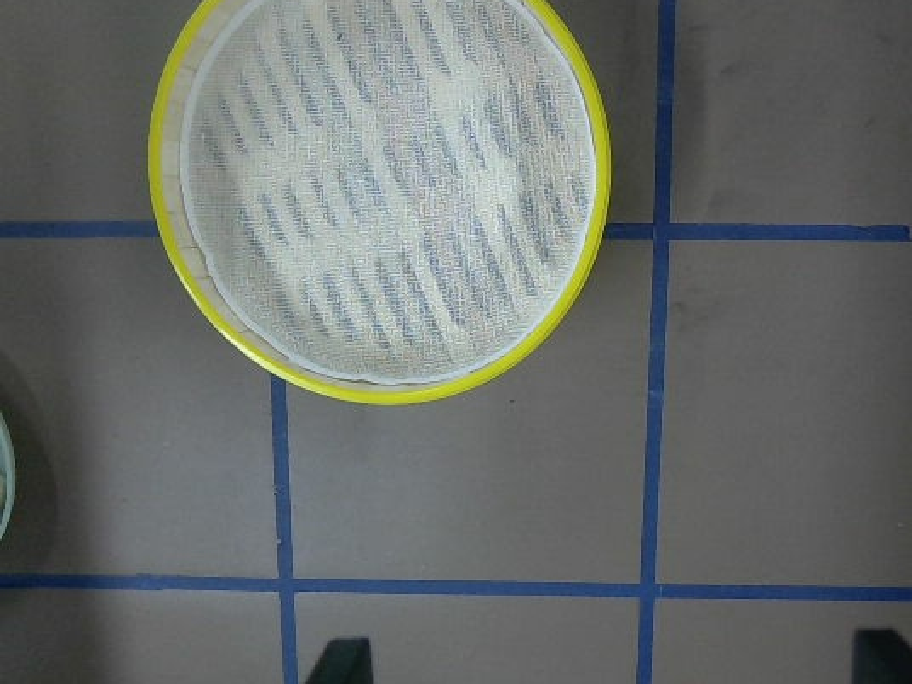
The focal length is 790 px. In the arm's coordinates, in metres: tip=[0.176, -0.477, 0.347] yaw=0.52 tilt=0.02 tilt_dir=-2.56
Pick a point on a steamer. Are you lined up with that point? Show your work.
Steamer: at (383, 174)
Going straight down, the gripper lands at: (578, 388)
Error right in the picture ≈ -0.099 m
Error up in the picture ≈ 0.126 m
Picture right, in the arm's axes = (cos(yaw), sin(yaw)) = (cos(0.52), sin(0.52)) = (0.868, 0.497)
Picture up, in the arm's axes = (-sin(yaw), cos(yaw)) = (-0.497, 0.868)
Move = error right × picture right + error up × picture up = -0.099 × (0.868, 0.497) + 0.126 × (-0.497, 0.868) = (-0.149, 0.060) m
New position = tip + move = (0.176, -0.477) + (-0.149, 0.060) = (0.027, -0.417) m
Distance to move = √((-0.149)² + 0.060²) = 0.161 m
Lined up (within 0.02 m)? 0.161 ≥ 0.02, so no
